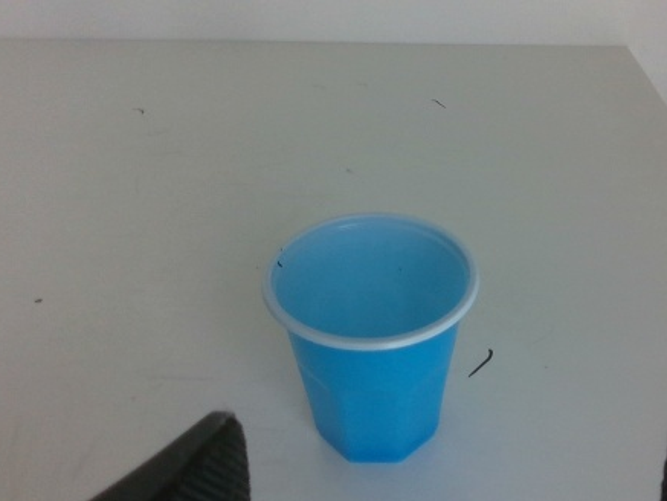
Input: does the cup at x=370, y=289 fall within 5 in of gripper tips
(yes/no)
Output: no
